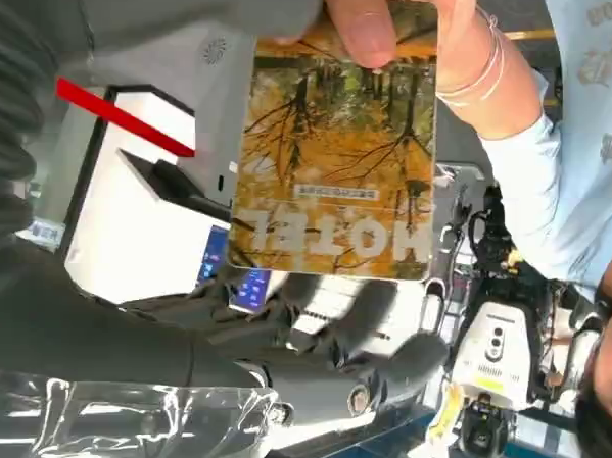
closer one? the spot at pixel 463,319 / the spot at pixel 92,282 The spot at pixel 463,319
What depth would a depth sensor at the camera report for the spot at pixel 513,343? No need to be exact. Approx. 5 feet
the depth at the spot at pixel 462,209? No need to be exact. Approx. 7 feet
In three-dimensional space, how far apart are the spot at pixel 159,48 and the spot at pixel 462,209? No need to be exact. Approx. 6 feet
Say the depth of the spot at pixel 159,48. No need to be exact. Approx. 9 feet
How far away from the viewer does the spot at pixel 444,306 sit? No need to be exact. Approx. 6 feet
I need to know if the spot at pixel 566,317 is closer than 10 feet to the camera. Yes
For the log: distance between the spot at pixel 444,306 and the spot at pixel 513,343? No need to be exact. Approx. 1 foot
